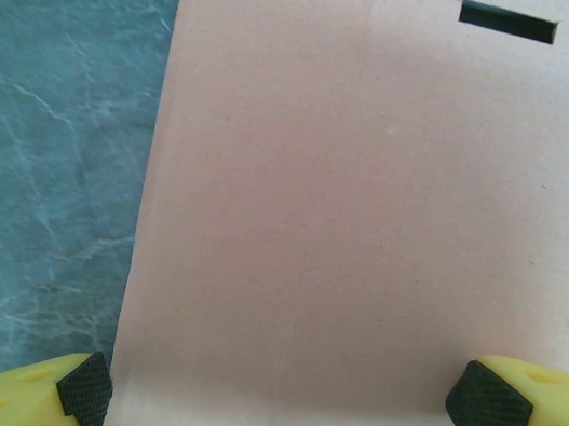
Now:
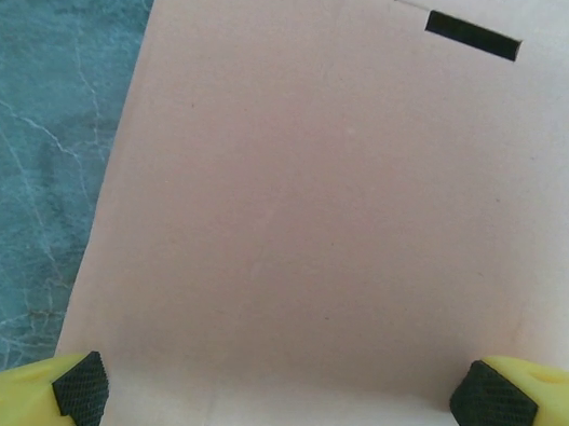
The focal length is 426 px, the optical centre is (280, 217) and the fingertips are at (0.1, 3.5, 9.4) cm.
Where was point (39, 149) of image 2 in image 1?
[31, 116]
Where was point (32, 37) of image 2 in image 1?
out of view
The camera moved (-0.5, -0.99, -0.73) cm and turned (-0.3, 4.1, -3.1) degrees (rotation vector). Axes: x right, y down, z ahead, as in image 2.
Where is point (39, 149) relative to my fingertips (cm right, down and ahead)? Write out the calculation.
Match in image 1: (31, 116)
Lens distortion: small
Corrected for the turn = (31, 116) rotated by (0.3, -4.1, 3.1) degrees = (-6, 94)
Parallax in y = 94 − 149 = -55 px
Pixels from centre = 94 − 217 = -123 px
Depth = (focal length × move down − pixels from centre × move ahead) / parallax = (426 × (-0.99) − (-123) × (-0.73)) / (-55) = (-421.74 − 89.79) / (-55) = -511.53 / (-55) = 9.3 cm
Right of the camera = (x − centre x) × depth / focal length = (39 − 280) × 9.3 / 426 = -5.3 cm
Down from the camera = (y − centre y) × depth / focal length = (149 − 217) × 9.3 / 426 = -1.5 cm
From the fingertips = (right, down, depth) − fingertips = (-5.3, -1.5, 9.3) − (0.1, 3.5, 9.4) = (-5.4, -5.0, -0.1) cm
Between the fingers? no
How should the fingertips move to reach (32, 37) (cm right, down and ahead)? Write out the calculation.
Match in image 1: out of view, so can't triangulate
Depth by eye ≈ 9.0 cm
Right of the camera = (x − centre x) × depth / focal length = (32 − 280) × 9.0 / 426 = -5.2 cm
Down from the camera = (y − centre y) × depth / focal length = (37 − 217) × 9.0 / 426 = -3.8 cm
From the fingertips = (right, down, depth) − fingertips = (-5.2, -3.8, 9.0) − (0.1, 3.5, 9.4) = (-5.3, -7.3, -0.4) cm
Between the fingers? no
